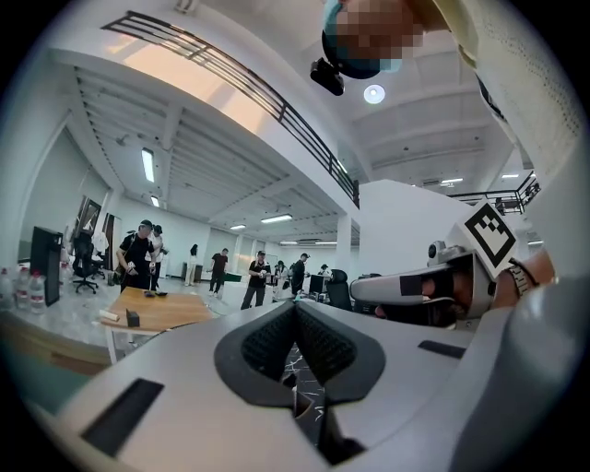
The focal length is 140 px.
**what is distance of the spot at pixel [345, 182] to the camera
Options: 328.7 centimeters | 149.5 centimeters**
328.7 centimeters

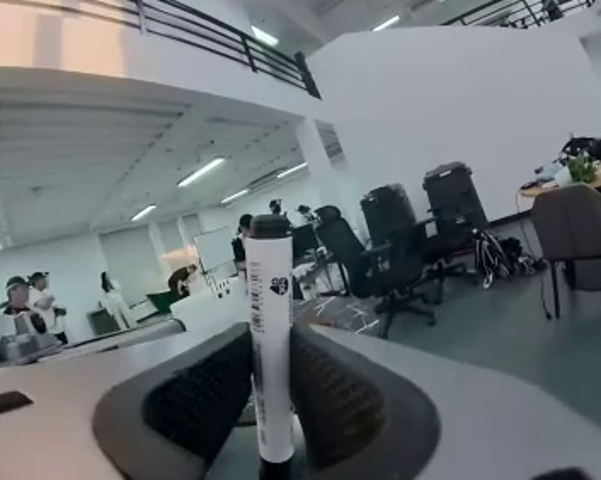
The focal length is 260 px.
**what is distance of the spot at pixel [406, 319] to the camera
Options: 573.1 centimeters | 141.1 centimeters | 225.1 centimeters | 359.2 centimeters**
225.1 centimeters

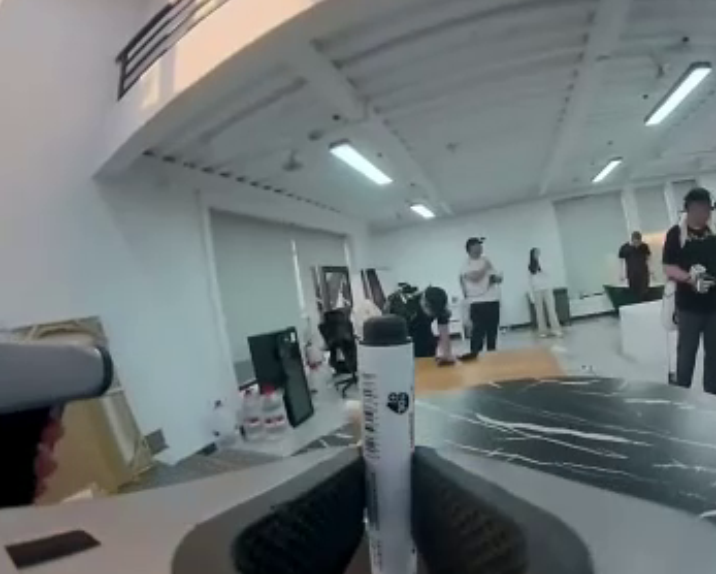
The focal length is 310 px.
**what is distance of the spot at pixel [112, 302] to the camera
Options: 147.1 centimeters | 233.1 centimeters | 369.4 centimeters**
233.1 centimeters

